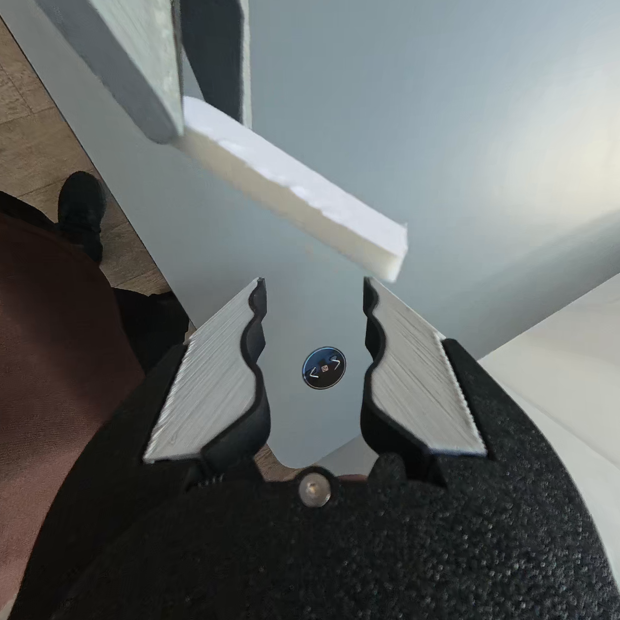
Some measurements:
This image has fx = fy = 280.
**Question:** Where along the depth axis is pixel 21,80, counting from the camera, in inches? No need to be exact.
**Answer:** 30 in.

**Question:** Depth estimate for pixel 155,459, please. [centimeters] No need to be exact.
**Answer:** 6 cm.

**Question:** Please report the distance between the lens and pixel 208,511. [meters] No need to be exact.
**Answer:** 0.05 m.

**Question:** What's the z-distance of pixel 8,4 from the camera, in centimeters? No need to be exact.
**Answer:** 12 cm.

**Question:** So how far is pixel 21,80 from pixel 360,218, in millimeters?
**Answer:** 1207 mm.

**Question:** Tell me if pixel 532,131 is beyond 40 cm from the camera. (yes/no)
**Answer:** No.

